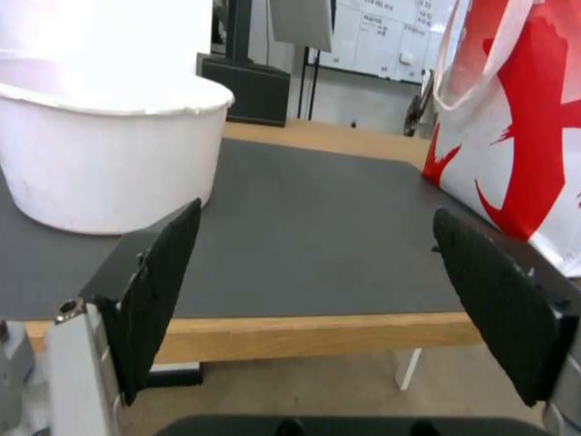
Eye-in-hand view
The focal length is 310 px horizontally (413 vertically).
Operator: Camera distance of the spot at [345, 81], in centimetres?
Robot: 322.2 centimetres.
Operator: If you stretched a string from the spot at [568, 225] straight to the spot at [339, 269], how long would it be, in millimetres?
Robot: 281 millimetres.
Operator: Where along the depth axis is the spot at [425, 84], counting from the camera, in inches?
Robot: 90.2 inches.
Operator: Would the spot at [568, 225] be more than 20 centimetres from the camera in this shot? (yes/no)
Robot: Yes.
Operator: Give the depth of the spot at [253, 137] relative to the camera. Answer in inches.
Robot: 24.4 inches.
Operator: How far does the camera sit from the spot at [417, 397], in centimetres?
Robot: 130.3 centimetres.
